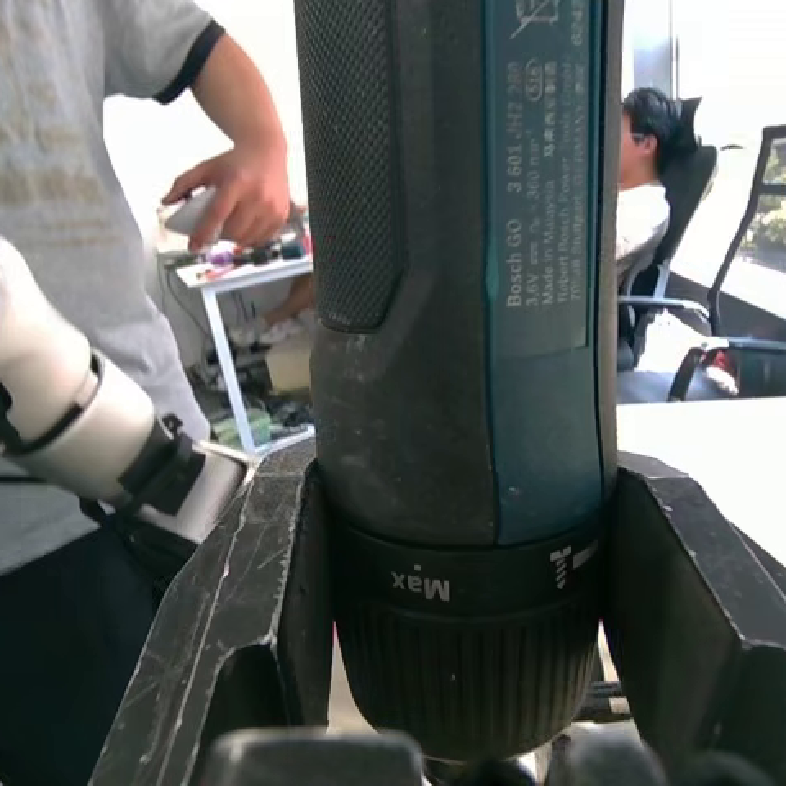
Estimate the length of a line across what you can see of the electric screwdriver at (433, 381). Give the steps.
Real span ≈ 3.5 cm
Edges: (313, 381), (613, 381)
Span in the image = 613 − 313 = 300 px
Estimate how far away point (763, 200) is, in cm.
141.7
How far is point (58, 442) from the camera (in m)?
0.275
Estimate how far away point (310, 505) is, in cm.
7.6
